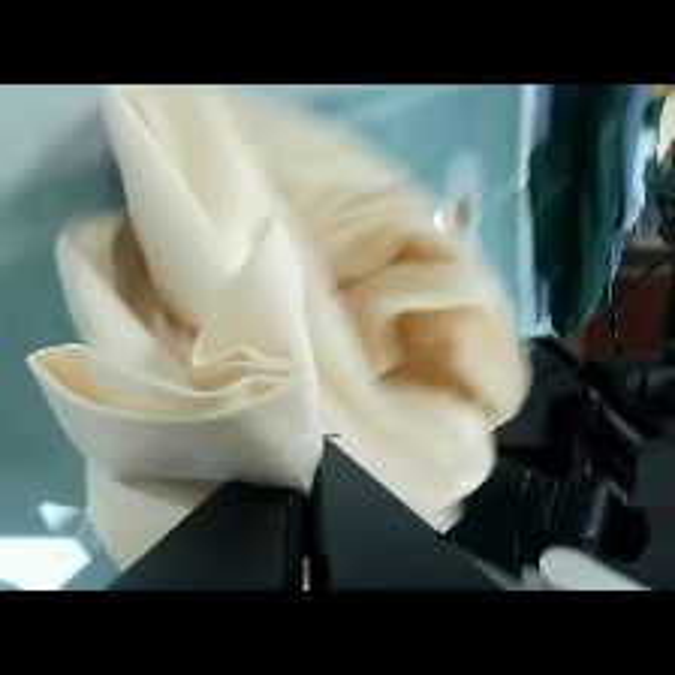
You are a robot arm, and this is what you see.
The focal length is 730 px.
depth of the point at (348, 122)
Use centimeters. No need to be exact. About 46 cm.
Estimate the camera's range to the point at (580, 188). Use centimeters. No need to be exact. Around 81 cm.
Tell me how far into the scene the point at (85, 143) sits, measured from the camera. Use centimeters. No need to be exact. Approximately 28 cm.
Of the two, the point at (19, 227) and the point at (607, 212), which one is farther back? The point at (607, 212) is farther.
From the camera, how far is the point at (549, 140), in centimeters? No need to be exact. Around 78 cm.
